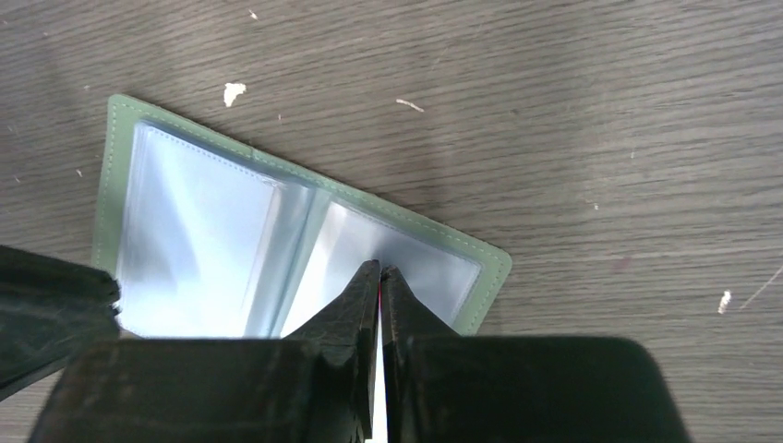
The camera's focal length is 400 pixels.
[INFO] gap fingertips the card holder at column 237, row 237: 2.2 inches
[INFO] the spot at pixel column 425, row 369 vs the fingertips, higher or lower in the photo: lower
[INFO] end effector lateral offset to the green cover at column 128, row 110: left: 3.8 inches
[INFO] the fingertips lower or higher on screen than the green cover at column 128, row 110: lower
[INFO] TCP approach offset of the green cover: 2.1 inches
